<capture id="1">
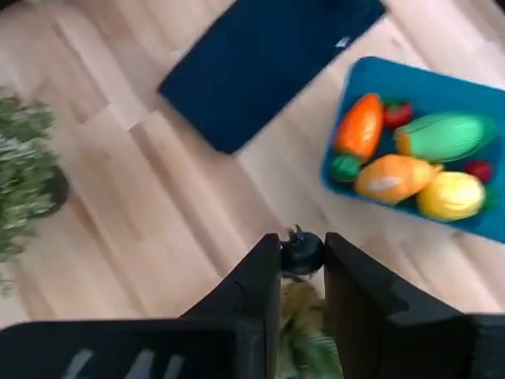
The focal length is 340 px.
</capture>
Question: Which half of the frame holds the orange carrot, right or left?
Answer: Right.

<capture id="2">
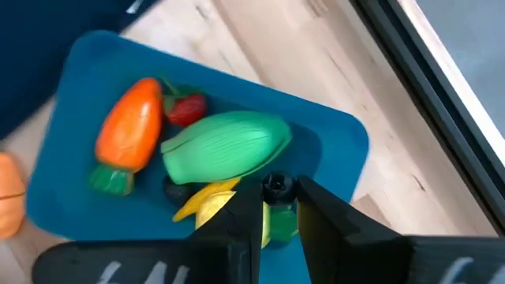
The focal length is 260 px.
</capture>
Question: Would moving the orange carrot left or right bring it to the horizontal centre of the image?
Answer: Right.

